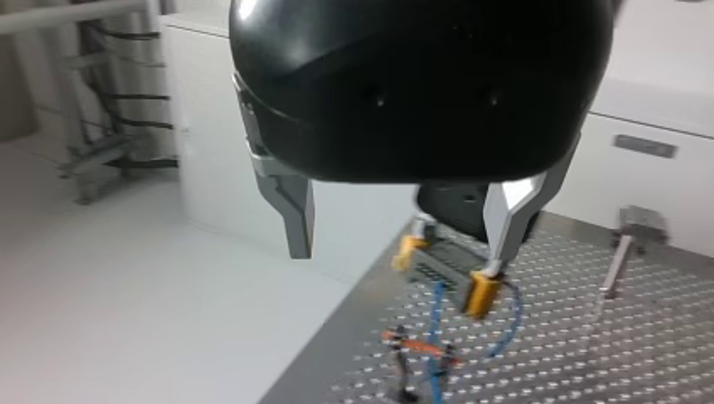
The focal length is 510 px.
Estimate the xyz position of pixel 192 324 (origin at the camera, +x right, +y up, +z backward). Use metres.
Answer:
(-0.486, -0.319, -1.479)

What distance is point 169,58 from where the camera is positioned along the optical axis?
5.083 feet

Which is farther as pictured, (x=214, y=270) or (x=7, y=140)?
(x=7, y=140)

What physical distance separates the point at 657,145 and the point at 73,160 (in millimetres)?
1816

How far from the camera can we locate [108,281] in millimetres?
1602

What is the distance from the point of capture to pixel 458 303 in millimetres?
311

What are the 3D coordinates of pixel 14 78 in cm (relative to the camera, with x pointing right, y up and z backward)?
(-154.9, 60.4, -228.6)

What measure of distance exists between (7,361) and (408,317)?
1274 mm

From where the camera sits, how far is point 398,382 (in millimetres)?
278

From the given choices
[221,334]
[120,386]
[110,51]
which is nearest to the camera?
[120,386]

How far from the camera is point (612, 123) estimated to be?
1070mm

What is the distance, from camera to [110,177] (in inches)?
82.81

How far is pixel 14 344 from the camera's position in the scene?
1.37m

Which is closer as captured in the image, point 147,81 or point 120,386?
point 120,386

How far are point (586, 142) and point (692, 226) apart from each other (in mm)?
285

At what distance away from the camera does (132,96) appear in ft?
6.41

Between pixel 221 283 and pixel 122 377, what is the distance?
414mm

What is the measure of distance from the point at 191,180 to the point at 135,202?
1.249 ft

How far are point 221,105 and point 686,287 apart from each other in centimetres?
131.2

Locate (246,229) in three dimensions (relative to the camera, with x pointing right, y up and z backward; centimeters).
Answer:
(-39.8, -5.6, -177.7)

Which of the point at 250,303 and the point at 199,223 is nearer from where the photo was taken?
the point at 250,303

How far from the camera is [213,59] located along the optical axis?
1.49m

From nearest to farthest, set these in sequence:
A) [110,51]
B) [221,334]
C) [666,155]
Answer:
[666,155]
[221,334]
[110,51]
